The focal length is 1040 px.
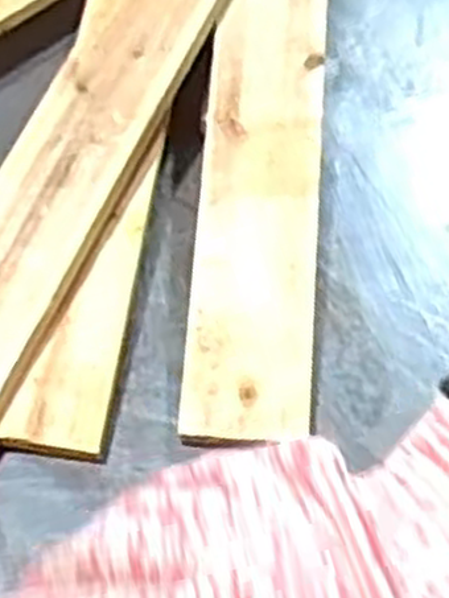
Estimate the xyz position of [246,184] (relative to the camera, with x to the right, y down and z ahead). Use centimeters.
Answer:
(1.1, -5.8, 52.8)

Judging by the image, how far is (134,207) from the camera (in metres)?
0.53

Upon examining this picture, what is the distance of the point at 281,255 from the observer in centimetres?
51.6

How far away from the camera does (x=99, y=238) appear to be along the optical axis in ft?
1.70

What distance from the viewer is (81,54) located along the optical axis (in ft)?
1.80

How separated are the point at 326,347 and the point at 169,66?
16.9 centimetres

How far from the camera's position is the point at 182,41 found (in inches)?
21.54

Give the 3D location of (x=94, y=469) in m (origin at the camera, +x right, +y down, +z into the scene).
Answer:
(-0.061, 0.079, 0.486)

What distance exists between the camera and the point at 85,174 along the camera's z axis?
1.695 ft

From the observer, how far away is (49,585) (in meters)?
0.32

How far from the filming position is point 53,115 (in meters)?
0.53

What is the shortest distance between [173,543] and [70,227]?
228mm

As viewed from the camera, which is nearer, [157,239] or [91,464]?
[91,464]

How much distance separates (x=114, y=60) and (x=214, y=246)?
0.390 feet

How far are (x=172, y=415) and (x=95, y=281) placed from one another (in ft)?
0.25

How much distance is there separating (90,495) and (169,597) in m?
0.18

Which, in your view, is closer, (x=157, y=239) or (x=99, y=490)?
(x=99, y=490)

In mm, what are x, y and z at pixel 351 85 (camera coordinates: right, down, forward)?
(75, -126, 621)

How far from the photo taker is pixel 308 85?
561 millimetres

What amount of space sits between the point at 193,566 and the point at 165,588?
0.034ft
